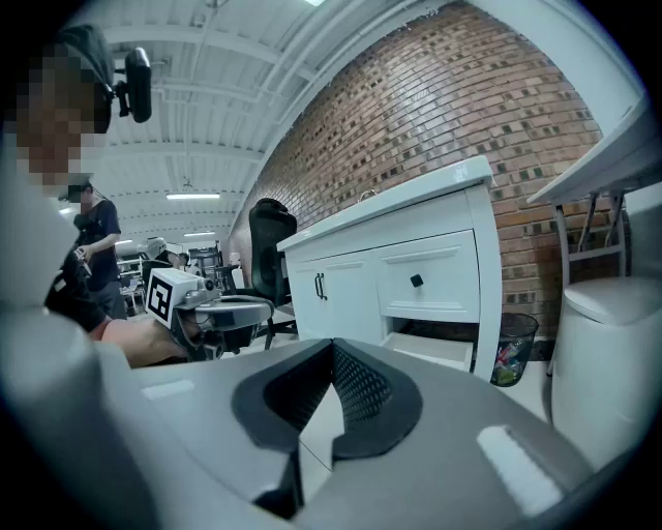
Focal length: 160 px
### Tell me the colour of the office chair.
The office chair is black.

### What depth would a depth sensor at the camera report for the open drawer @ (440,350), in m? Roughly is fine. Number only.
0.37

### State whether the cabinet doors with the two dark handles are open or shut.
The cabinet doors are shut.

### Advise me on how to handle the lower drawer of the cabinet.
Push it gently and evenly on its front so it slides straight in without jamming.

